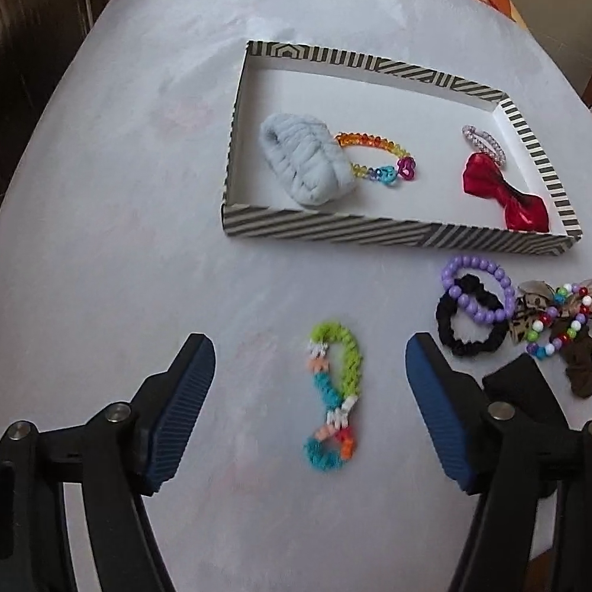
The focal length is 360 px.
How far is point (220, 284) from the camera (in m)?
0.24
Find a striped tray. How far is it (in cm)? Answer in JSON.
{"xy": [240, 218], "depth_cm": 23.7}
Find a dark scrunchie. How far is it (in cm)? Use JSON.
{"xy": [470, 285], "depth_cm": 26.1}
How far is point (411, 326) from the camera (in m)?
0.25
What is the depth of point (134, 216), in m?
0.25
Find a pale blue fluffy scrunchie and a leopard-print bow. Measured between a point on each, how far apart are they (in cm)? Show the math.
Pale blue fluffy scrunchie: pixel (306, 158), depth ≈ 26.2 cm
Leopard-print bow: pixel (536, 295), depth ≈ 26.7 cm
Gap across the image ≈ 22.4 cm
Depth gap = 26.7 − 26.2 = 0.5 cm
Distance = √(gap across the image² + depth gap²) = √(22.4² + 0.5²) = 22.4 cm
